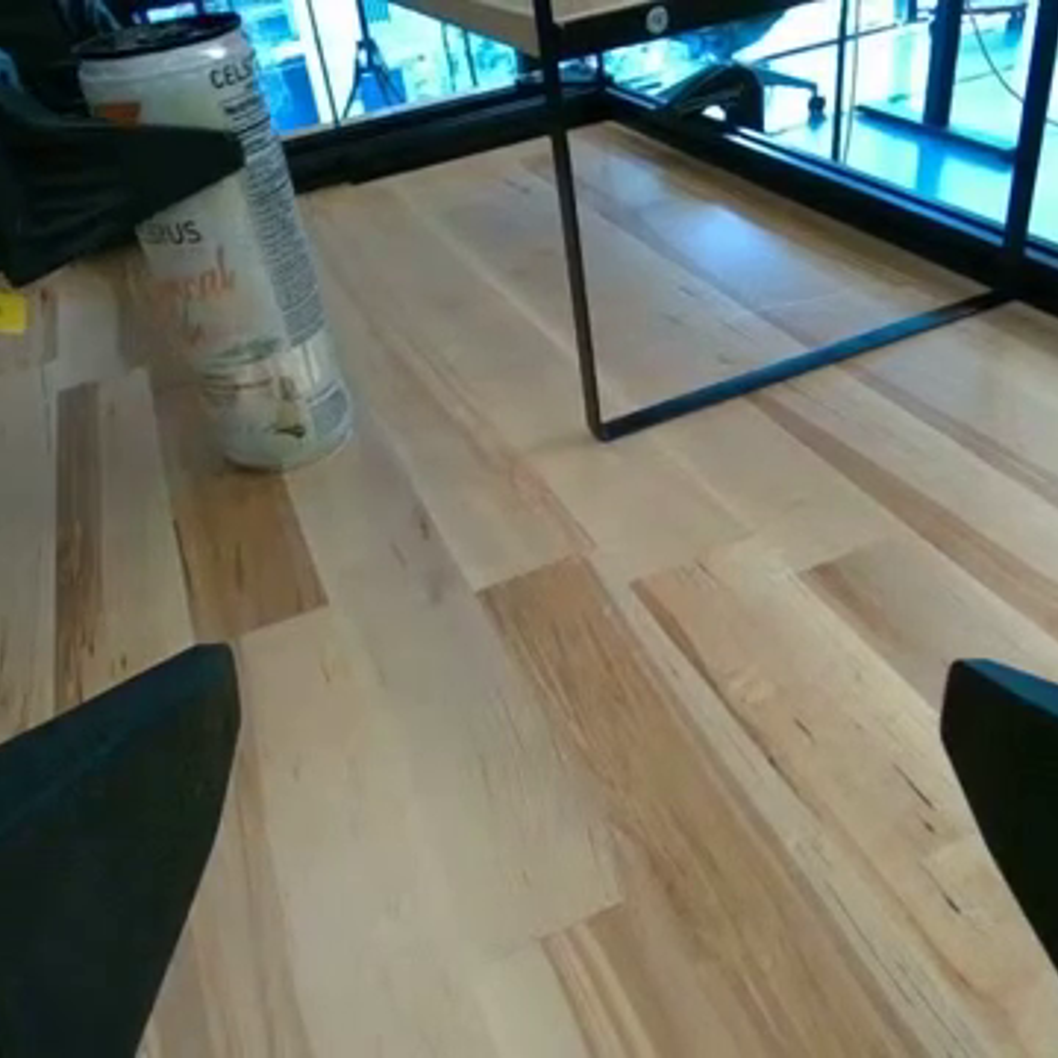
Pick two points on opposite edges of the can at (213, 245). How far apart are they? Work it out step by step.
Real span ≈ 5.5 cm
Edges: (148, 270), (297, 215)
Apparent span = √((297 − 148)² + (270 − 215)²) = 159 px
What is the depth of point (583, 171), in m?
0.63
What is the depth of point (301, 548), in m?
0.34
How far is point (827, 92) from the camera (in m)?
3.42
